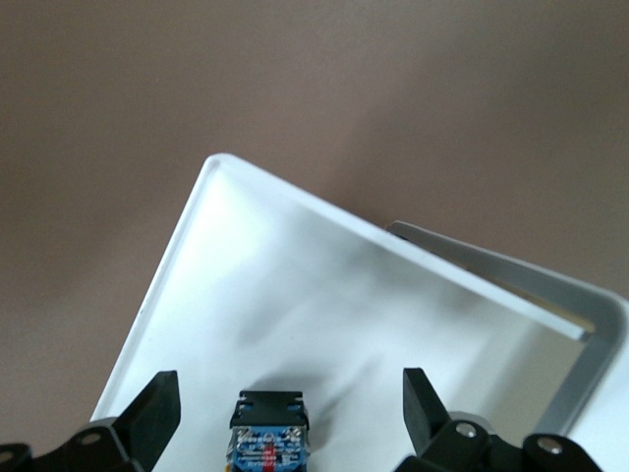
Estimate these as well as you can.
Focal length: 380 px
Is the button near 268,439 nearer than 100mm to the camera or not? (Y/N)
N
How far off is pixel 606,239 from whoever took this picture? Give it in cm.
It's 42.4cm away.
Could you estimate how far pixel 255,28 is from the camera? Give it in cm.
The camera is 35.8cm from pixel 255,28.
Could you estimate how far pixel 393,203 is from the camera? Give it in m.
Maybe 0.396m.
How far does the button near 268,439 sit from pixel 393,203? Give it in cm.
approx 27.5cm
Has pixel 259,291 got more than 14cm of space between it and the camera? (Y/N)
Y
